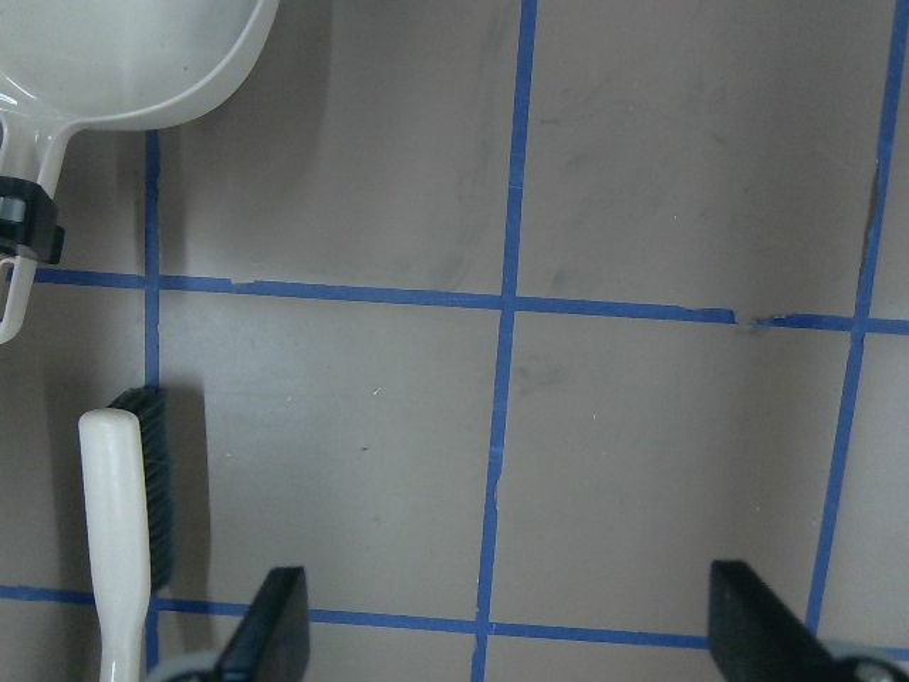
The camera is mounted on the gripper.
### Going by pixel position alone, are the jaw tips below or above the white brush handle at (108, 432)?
below

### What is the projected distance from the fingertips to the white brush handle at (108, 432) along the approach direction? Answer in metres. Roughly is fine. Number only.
0.25

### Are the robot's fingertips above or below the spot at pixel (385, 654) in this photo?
above

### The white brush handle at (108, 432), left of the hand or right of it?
left

